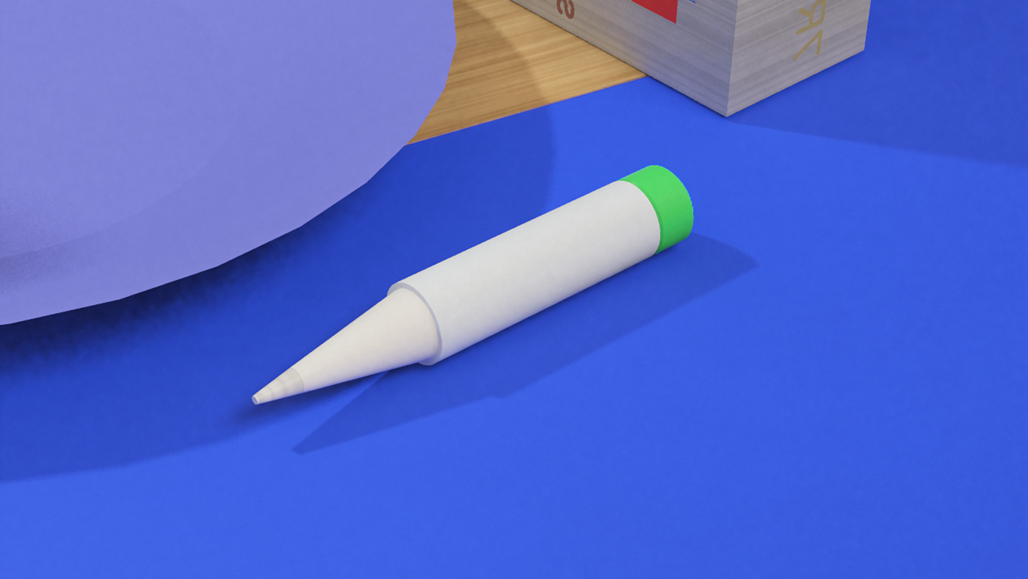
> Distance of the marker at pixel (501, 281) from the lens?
Roughly 16.7 in.
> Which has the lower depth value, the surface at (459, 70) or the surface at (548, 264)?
The surface at (548, 264), by the look of it.
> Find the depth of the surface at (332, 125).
It's about 18.5 in away.
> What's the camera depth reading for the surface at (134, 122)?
Roughly 19.2 in.
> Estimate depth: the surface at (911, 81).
The camera is 20.5 in from the surface at (911, 81).
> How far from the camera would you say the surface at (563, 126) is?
19.7 in from the camera.
